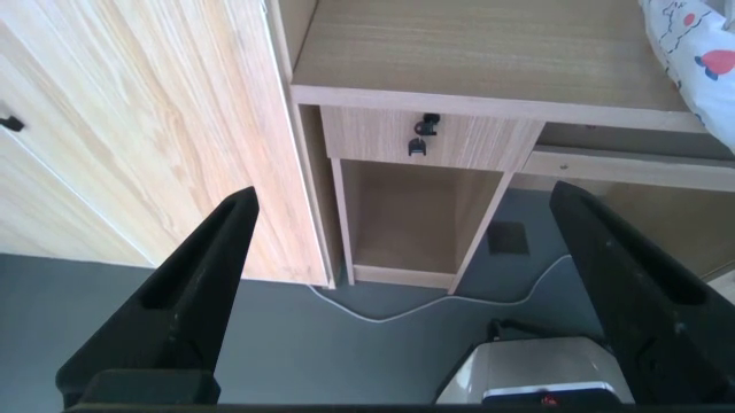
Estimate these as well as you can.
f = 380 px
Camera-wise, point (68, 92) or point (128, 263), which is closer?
Point (68, 92)
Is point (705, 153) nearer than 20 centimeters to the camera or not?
No
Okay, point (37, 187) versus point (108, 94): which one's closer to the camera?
Point (108, 94)
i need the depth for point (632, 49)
About 48.9 centimeters
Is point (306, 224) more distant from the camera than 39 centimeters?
Yes
